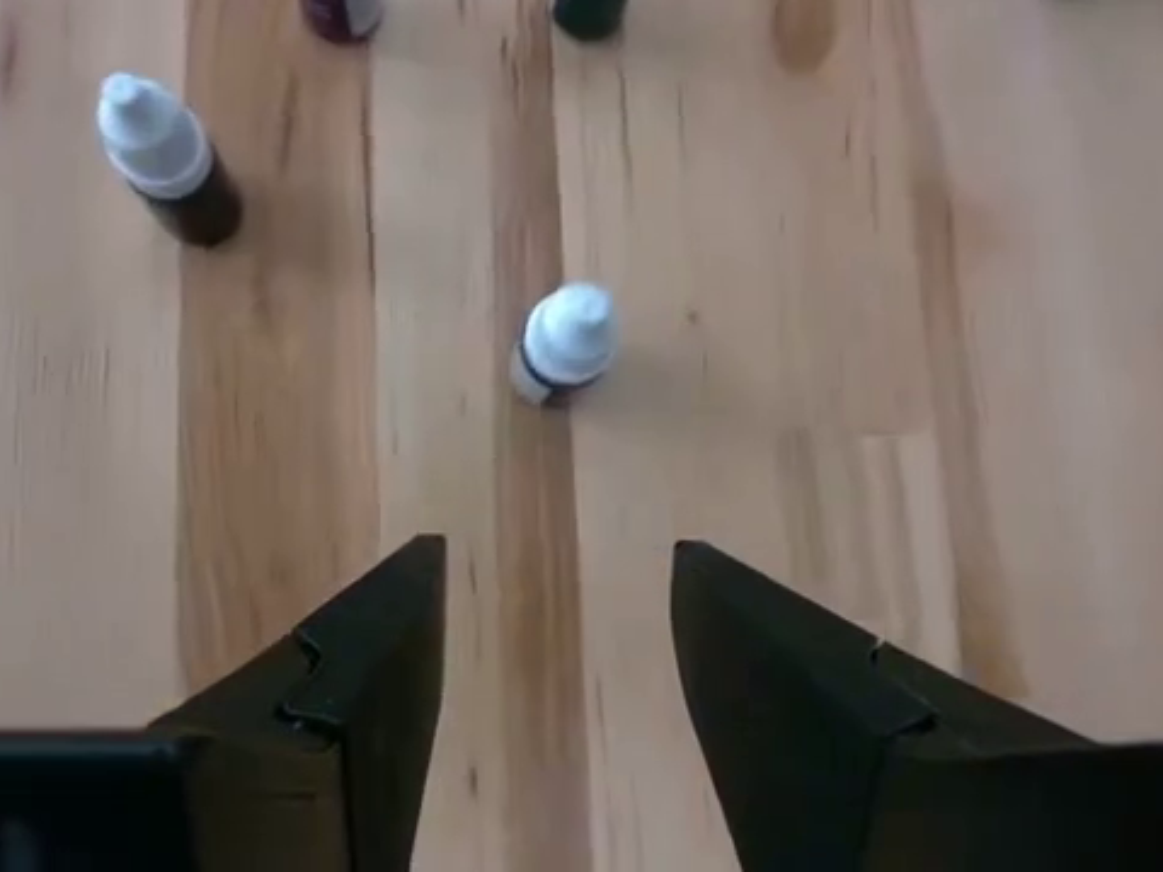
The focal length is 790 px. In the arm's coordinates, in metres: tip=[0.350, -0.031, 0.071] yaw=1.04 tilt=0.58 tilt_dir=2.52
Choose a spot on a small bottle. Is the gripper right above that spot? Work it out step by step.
Small bottle: pixel (161, 148)
Where the gripper would land: (531, 597)
Error right in the image ≈ -0.072 m
Error up in the image ≈ 0.079 m
Image right, in the arm's axes = (cos(yaw), sin(yaw)) = (cos(1.04), sin(1.04)) = (0.506, 0.862)
Image up, in the arm's axes = (-sin(yaw), cos(yaw)) = (-0.862, 0.506)
Move = error right × image right + error up × image up = -0.072 × (0.506, 0.862) + 0.079 × (-0.862, 0.506) = (-0.105, -0.022) m
New position = tip + move = (0.350, -0.031) + (-0.105, -0.022) = (0.245, -0.053) m
Distance to move = √((-0.105)² + (-0.022)²) = 0.107 m
Lined up (within 0.02 m)? 0.107 ≥ 0.02, so no
